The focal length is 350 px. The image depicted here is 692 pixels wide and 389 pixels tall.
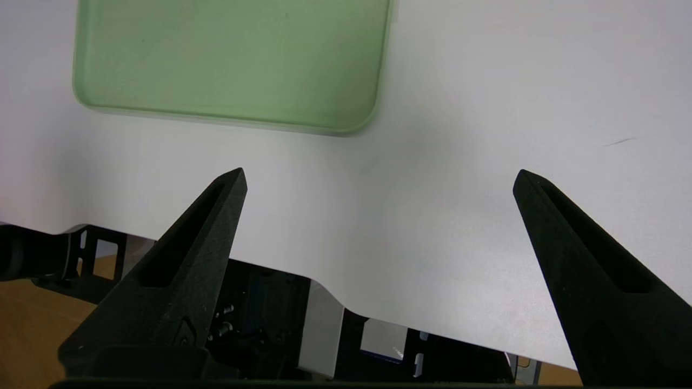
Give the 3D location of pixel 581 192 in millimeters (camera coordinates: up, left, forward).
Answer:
(3, -189, 283)

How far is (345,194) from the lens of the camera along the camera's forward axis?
0.340m

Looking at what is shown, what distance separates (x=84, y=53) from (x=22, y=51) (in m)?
0.113

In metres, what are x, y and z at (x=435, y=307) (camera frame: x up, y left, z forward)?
(-0.100, -0.078, 0.317)

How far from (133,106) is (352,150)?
0.275m

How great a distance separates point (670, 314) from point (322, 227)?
0.962 ft

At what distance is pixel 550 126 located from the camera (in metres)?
0.289

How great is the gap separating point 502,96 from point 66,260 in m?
0.694

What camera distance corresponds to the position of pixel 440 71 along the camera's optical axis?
0.313 meters

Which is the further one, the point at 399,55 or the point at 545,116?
the point at 399,55

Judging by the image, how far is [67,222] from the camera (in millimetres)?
445

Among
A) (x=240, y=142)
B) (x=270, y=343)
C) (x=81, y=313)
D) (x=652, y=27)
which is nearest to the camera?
(x=652, y=27)

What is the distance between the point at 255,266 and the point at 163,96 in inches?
9.68

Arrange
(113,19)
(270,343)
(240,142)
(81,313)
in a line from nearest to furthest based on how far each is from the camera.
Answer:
(240,142)
(113,19)
(270,343)
(81,313)

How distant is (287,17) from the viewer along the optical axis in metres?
0.352

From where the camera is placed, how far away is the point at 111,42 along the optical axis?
419 mm

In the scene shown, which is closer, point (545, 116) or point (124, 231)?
point (545, 116)

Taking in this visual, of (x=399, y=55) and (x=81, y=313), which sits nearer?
(x=399, y=55)

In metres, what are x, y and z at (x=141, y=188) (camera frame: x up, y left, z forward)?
(0.009, 0.244, 0.410)

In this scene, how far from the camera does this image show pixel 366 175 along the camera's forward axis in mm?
334

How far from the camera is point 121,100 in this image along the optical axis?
1.363ft

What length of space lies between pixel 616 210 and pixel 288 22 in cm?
33.9

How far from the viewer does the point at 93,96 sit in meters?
0.428
